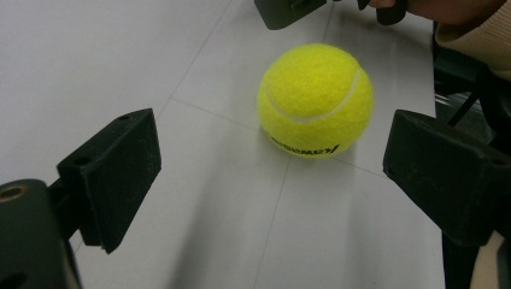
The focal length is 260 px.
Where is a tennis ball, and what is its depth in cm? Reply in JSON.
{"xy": [315, 96], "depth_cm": 12.9}
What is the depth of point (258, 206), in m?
0.159
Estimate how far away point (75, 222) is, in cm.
6.1
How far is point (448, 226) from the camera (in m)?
0.072
